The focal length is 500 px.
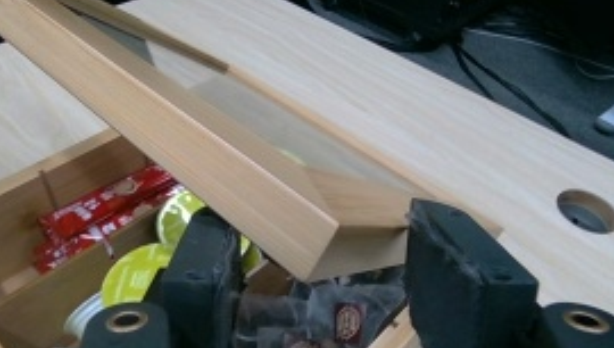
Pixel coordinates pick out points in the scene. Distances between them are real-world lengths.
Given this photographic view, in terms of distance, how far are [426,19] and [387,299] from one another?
1686mm

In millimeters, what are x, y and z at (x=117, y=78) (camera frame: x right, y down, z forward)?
(-40, -20, 103)

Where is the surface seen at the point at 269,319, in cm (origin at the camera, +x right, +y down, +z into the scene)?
(-1.9, 7.5, 24.8)

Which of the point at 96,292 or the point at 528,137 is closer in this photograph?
the point at 96,292

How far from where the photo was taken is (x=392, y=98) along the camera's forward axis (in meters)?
0.511

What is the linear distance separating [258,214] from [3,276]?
0.289 meters

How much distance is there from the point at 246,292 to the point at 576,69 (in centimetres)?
196.8

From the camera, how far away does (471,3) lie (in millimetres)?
1887

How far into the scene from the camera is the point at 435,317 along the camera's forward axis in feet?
0.271

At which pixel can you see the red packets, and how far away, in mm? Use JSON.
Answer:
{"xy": [103, 210], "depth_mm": 289}

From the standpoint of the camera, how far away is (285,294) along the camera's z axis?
27.7 centimetres

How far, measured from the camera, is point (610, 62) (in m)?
1.919

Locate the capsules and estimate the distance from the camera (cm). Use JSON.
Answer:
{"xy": [128, 274], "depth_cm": 23.5}

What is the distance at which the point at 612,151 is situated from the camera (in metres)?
1.540

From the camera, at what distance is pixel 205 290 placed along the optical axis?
0.068m

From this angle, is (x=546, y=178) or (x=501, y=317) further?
(x=546, y=178)

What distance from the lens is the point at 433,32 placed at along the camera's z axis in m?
1.788

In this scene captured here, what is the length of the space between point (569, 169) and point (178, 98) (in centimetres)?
44.1

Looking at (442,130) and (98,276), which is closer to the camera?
(98,276)
